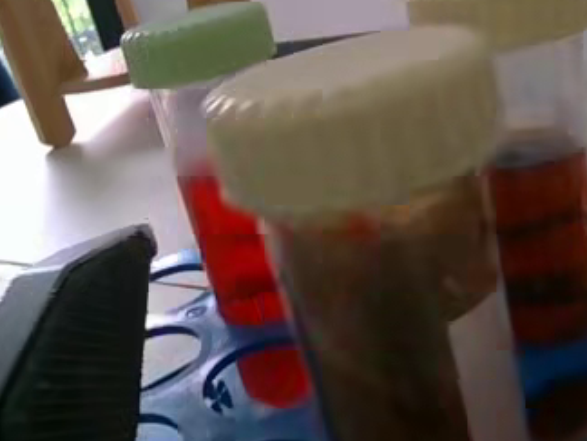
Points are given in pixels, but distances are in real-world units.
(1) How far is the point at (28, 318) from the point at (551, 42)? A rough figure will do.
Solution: 0.09 m
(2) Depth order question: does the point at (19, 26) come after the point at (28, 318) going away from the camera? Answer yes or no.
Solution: yes
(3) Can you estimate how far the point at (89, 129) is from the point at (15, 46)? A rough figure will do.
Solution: 0.09 m
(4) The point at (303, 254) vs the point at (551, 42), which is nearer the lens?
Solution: the point at (303, 254)
